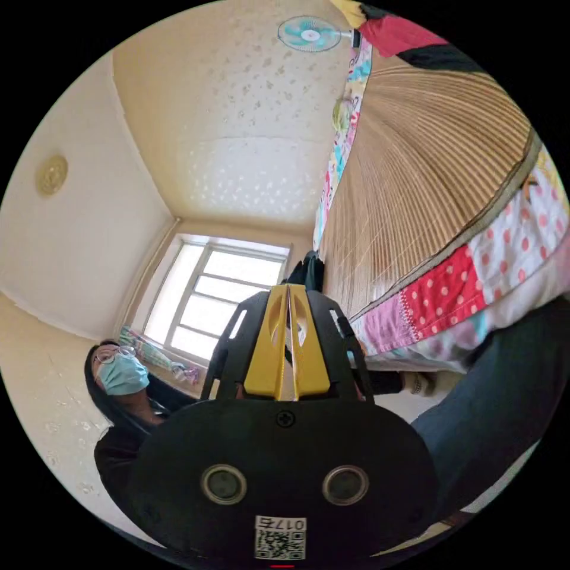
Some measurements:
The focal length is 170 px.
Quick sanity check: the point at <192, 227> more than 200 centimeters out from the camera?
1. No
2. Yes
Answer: 2. Yes
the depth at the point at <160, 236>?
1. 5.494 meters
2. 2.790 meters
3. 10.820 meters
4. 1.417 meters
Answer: 2. 2.790 meters
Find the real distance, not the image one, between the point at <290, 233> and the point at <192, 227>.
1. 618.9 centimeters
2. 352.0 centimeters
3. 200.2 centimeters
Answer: 3. 200.2 centimeters
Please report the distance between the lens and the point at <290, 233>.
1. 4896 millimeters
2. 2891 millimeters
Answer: 2. 2891 millimeters
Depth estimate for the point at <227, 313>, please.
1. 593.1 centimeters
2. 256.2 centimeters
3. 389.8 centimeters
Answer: 2. 256.2 centimeters
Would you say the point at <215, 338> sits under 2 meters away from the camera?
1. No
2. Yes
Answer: 1. No
